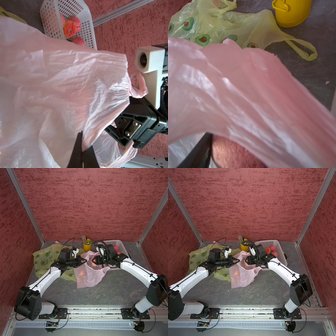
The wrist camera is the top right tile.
Quick one: lateral offset from the jaws to the reddish peach at [233, 154]? [cm] Number only. Count left as positive.
Answer:
+0.4
What's the camera's distance to the reddish peach at [233, 154]? [cm] Number only.
Answer:
7.4
